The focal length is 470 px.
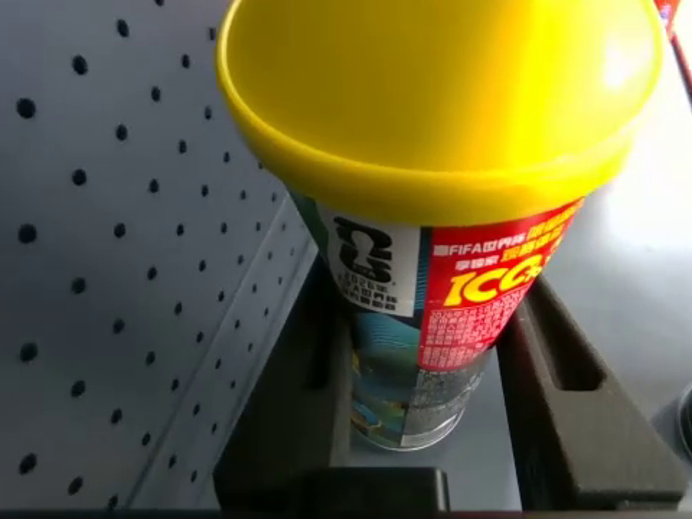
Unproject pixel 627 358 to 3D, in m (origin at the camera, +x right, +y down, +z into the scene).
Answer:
(0.151, 0.053, 0.239)

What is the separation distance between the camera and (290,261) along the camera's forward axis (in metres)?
0.34

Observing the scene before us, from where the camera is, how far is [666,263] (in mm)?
274

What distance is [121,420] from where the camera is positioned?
0.20m

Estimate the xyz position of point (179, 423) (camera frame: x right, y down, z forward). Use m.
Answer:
(-0.079, 0.079, 0.235)

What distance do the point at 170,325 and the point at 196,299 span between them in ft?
0.07

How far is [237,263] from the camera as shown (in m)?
0.28

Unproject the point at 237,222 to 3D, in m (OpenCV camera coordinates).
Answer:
(-0.060, -0.020, 0.272)

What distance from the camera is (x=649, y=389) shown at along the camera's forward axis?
22.6 centimetres

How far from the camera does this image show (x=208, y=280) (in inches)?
9.75

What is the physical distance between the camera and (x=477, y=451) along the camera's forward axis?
0.23 meters

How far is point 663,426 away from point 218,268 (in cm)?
23.8

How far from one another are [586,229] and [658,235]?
44 millimetres

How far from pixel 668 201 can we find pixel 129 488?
1.172ft

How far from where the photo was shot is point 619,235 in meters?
0.30

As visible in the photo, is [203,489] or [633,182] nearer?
[203,489]

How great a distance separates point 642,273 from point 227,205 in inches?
9.72

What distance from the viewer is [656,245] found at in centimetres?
28.4

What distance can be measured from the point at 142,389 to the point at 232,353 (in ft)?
0.24
